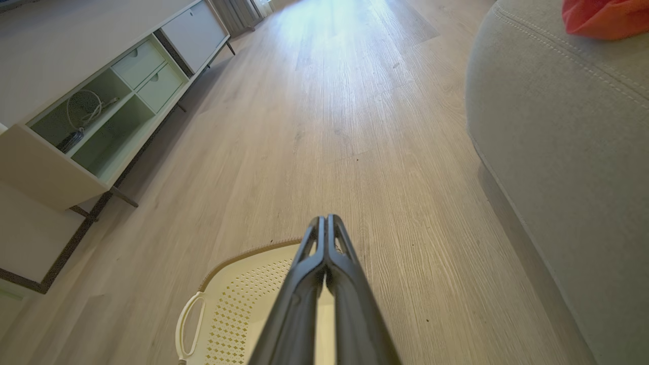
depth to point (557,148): 0.25m
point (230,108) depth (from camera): 1.56m
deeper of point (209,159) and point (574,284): point (209,159)
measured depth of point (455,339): 0.40m
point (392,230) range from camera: 0.57m
